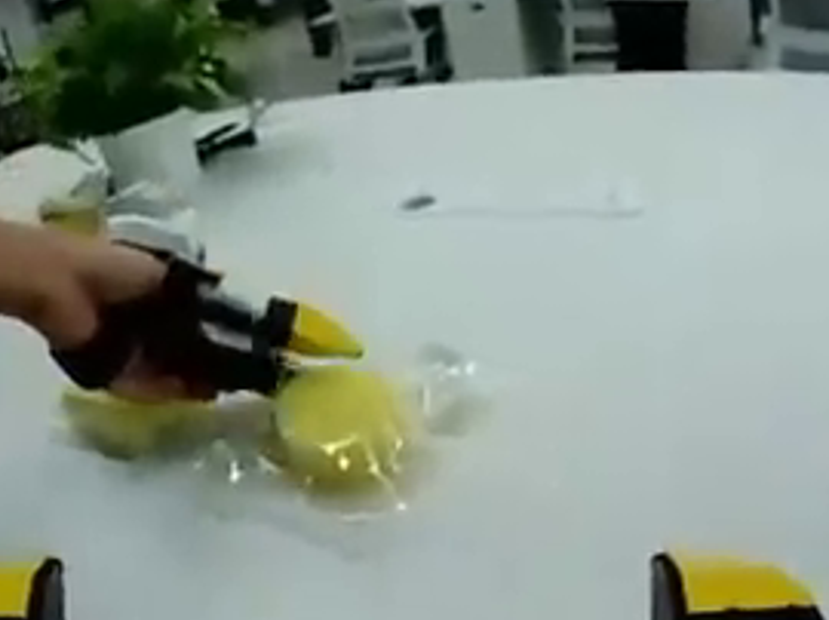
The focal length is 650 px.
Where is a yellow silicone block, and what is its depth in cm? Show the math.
Location: (345, 428)
Endpoints: (346, 369), (346, 489)
Size in the image = 489 - 369 = 120 px
Physical size ≈ 7.1 cm
Distance from the camera = focal length * physical size / size in the image = 650 * 7.1 / 120 = 38.5 cm
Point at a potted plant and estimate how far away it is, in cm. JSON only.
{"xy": [121, 78], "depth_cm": 82.9}
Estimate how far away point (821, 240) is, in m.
0.456
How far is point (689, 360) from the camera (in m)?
0.383
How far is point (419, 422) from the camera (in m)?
0.400
